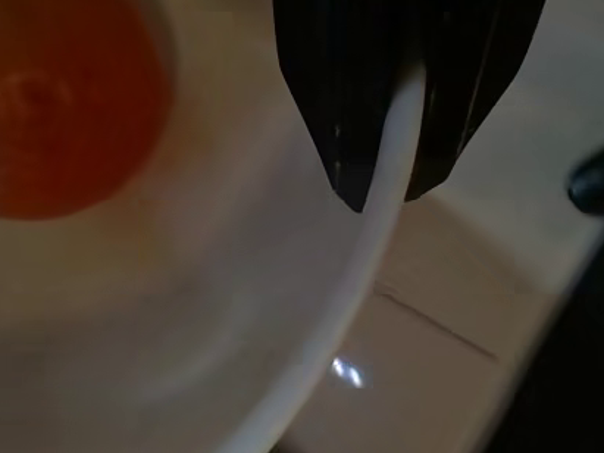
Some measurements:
- what depth is pixel (335, 327) at
In meters, please. Round it. Leave out the unit.
= 0.07
- What's the range from the camera to pixel (551, 186)? In meters, please. Round it. Leave out the unit.
= 0.68
- Range to pixel (421, 166)? In meters, please. Round it. Leave out the unit.
= 0.08
- Would you say pixel (567, 200) is behind pixel (287, 387), depth-wise, from the camera's view?
= Yes.
- Estimate how far from the lens pixel (441, 318) is. In meters, please. Round it. Leave out the unit.
= 0.72
